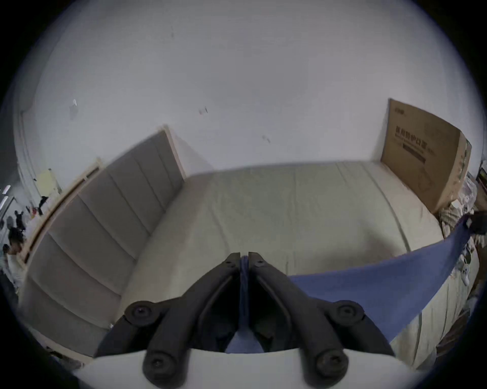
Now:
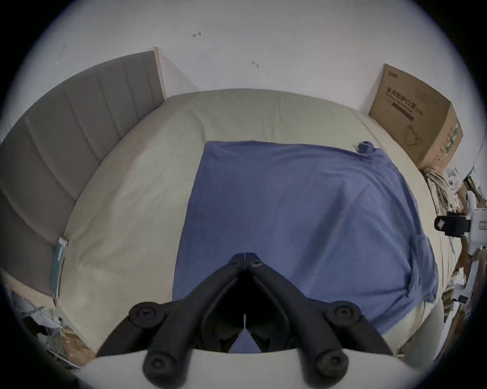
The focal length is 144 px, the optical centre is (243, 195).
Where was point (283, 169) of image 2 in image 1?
hidden
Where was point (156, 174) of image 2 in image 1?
hidden
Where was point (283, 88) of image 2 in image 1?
[295, 159]
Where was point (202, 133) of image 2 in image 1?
[226, 249]
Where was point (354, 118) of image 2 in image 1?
[367, 179]
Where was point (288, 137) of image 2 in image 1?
[302, 249]
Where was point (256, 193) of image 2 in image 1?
hidden
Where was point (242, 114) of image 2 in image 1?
[260, 218]
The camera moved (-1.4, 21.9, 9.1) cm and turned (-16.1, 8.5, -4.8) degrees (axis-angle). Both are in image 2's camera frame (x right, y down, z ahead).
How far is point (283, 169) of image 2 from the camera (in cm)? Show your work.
In image 1: hidden, so can't triangulate
Depth: about 29.1 cm
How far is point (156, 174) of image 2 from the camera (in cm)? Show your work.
In image 1: hidden, so can't triangulate
Depth: about 28.1 cm
